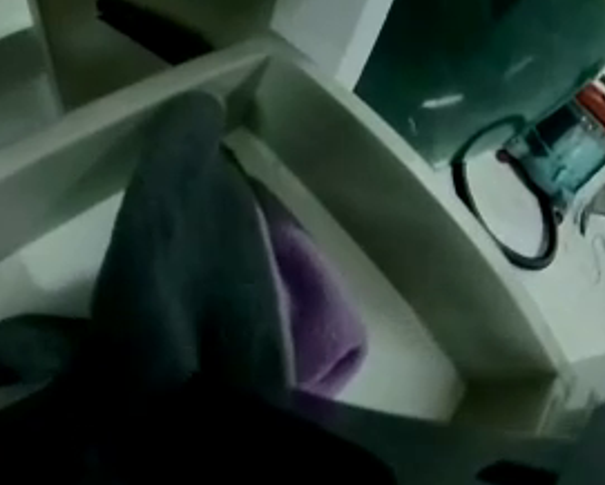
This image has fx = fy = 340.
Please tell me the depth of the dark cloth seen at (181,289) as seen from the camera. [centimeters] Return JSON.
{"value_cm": 10.8}

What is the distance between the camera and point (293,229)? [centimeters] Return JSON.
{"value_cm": 15.4}

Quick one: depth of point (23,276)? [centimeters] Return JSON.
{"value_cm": 10.7}

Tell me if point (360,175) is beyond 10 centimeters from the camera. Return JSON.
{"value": true}

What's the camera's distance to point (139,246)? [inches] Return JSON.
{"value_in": 4.0}

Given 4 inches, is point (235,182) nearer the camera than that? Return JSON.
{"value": false}

